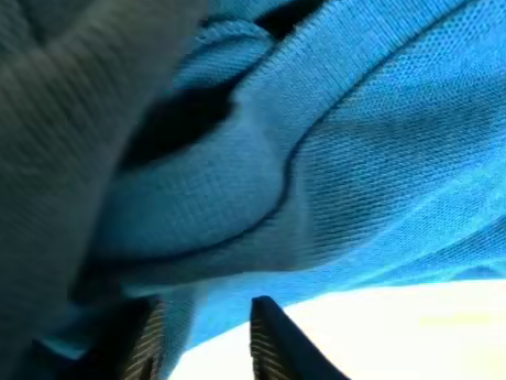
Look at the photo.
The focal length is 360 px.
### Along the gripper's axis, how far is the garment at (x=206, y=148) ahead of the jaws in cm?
about 1.2 cm

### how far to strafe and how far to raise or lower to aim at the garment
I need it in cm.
0.0 cm right, 4.1 cm up

